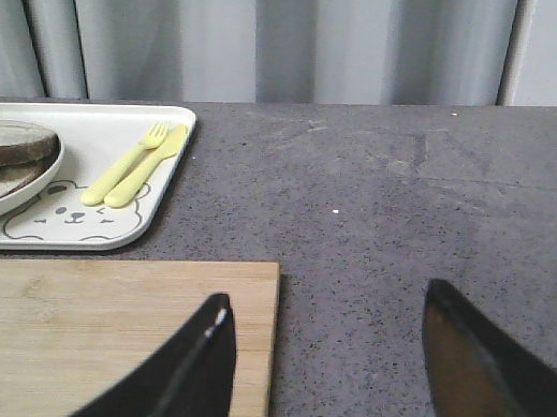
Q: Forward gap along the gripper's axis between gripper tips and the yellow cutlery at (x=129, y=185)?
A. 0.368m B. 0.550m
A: A
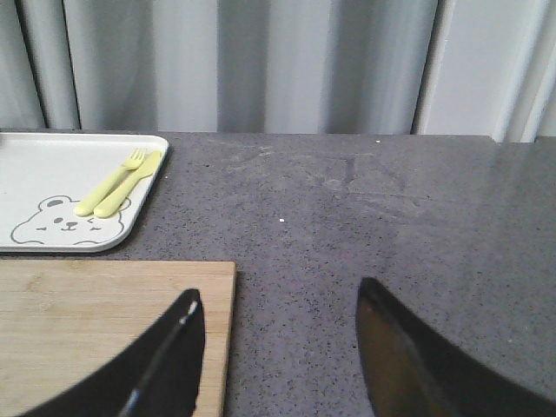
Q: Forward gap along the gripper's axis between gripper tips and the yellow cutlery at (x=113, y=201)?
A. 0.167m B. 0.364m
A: B
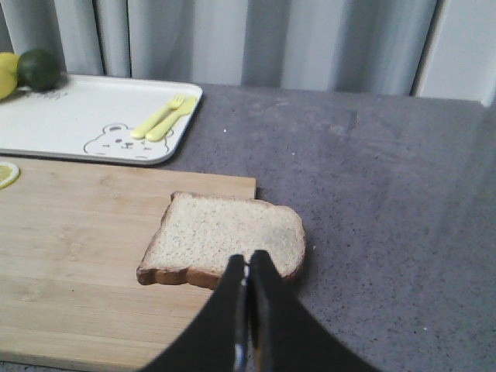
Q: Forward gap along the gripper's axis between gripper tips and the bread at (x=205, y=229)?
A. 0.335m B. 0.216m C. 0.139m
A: B
